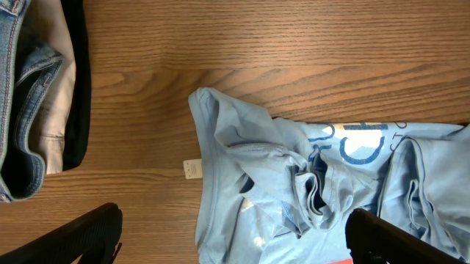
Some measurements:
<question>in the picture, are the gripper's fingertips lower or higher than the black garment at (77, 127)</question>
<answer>lower</answer>
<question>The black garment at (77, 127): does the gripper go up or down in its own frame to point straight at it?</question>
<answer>down</answer>
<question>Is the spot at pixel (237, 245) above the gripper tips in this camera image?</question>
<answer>no</answer>
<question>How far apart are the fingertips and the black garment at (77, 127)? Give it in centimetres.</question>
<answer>26.1</answer>
